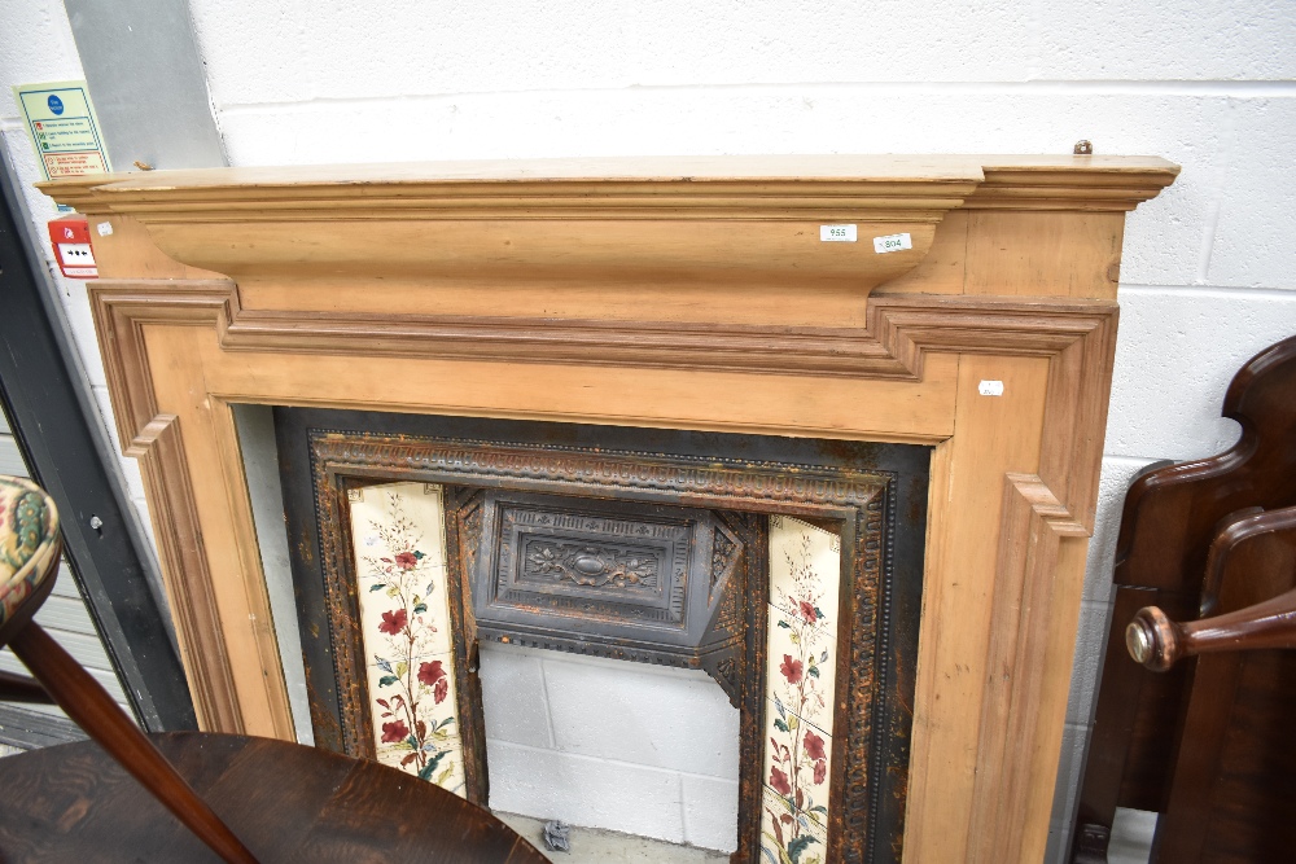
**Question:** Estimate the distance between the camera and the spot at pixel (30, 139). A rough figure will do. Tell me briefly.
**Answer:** 1.6 m or so.

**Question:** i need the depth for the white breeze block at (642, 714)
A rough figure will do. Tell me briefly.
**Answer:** 1.8 m from the camera.

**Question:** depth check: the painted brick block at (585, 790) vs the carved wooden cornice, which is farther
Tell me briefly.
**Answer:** The painted brick block, I'd say.

